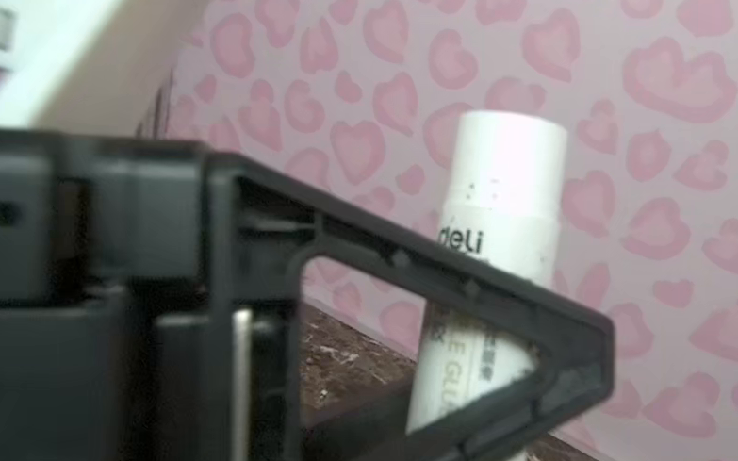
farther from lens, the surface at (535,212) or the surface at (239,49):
the surface at (239,49)
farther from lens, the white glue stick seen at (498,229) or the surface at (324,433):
the surface at (324,433)
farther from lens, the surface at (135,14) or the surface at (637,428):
the surface at (637,428)
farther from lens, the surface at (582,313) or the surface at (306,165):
the surface at (306,165)
